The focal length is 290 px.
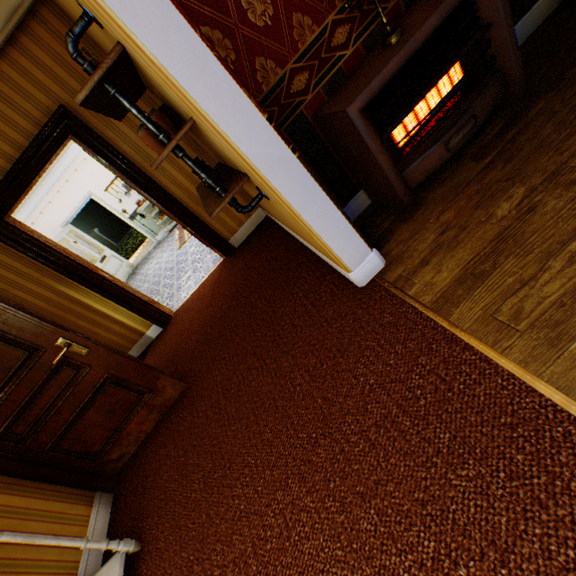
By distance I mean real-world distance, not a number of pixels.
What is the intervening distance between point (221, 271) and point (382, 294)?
2.78m

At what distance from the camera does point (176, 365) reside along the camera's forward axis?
3426 mm

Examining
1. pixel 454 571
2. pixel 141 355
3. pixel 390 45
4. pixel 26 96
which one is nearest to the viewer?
pixel 454 571

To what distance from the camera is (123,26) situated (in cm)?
113

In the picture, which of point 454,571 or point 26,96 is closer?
point 454,571

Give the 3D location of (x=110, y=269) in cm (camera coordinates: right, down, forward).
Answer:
(-548, -57, 888)

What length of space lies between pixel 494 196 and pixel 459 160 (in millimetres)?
553

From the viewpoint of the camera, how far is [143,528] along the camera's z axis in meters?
2.21

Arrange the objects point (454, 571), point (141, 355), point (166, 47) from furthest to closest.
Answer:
point (141, 355)
point (166, 47)
point (454, 571)

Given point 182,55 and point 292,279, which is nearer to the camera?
point 182,55

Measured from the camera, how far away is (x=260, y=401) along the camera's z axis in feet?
7.02

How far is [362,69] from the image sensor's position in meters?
1.99

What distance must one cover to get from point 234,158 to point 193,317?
2.69 metres

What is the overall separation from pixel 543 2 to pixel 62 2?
3.71 meters

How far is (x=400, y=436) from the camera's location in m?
1.38

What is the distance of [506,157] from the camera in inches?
74.6

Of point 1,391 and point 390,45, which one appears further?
point 1,391

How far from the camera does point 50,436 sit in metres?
2.56

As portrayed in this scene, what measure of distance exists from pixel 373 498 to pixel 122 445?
2.65 m

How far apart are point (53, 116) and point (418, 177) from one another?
3637mm

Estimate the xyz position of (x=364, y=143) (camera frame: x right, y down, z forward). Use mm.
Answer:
(501, -941, 1877)

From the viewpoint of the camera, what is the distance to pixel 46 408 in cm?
247

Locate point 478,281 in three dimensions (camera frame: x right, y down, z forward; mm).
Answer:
(1024, -36, 1549)
